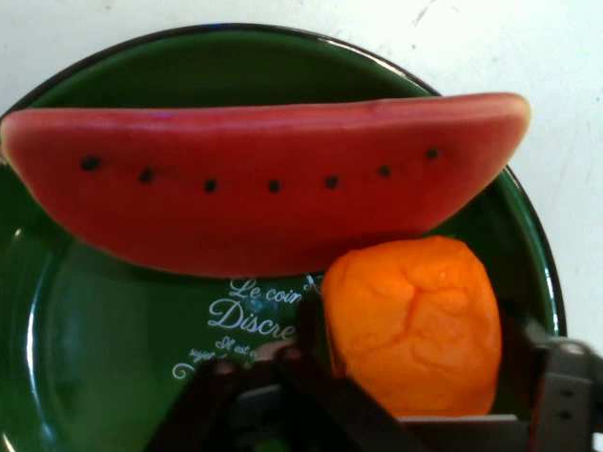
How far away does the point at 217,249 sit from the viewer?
0.198 m

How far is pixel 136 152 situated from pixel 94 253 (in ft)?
0.269

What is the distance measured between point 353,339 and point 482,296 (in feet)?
0.135

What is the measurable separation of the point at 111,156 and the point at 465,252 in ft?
0.363

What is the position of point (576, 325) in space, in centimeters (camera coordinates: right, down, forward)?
(11.1, 4.0, 23.5)

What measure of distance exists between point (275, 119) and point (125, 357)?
0.113 m

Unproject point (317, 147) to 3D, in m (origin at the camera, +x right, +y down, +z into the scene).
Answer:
(0.005, -0.023, 0.168)

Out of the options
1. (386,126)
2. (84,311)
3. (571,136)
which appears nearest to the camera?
(386,126)

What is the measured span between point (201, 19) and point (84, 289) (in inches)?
5.04

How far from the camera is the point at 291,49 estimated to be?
0.224m

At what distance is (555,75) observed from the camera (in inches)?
10.36

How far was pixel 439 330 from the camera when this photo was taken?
17.2 centimetres

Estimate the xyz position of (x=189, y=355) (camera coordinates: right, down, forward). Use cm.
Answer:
(-4.3, 4.9, 22.0)

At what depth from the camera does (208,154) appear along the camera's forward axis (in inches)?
6.42

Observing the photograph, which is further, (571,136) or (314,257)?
(571,136)

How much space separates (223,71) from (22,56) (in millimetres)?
90

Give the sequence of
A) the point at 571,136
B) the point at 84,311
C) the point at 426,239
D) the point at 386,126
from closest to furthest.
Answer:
the point at 386,126
the point at 426,239
the point at 84,311
the point at 571,136

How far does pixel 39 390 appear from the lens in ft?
0.695

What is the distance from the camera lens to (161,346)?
0.721 ft

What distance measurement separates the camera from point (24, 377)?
21.1cm

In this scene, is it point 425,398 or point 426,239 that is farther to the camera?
point 426,239

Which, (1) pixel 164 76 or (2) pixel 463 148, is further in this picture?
(1) pixel 164 76

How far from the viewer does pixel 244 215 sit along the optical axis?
0.605ft
